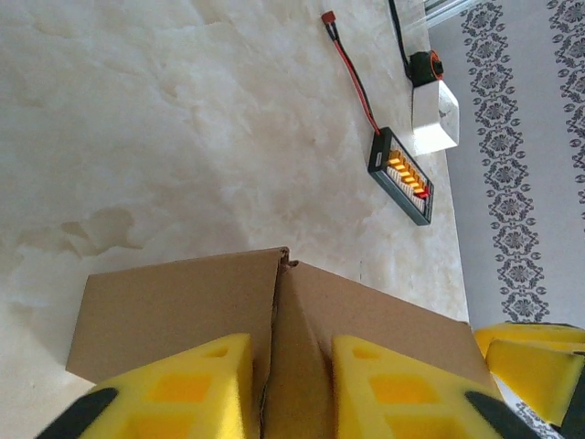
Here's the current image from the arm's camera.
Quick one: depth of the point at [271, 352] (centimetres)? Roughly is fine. It's roughly 9 cm from the lens.
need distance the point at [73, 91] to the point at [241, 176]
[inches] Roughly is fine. 5 in
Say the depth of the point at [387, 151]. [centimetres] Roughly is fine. It's about 44 cm away.
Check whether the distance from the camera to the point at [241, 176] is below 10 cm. No.
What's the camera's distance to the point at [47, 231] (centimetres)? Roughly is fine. Roughly 19 cm from the viewpoint.
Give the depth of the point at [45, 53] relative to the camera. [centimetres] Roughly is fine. That's 20 cm.
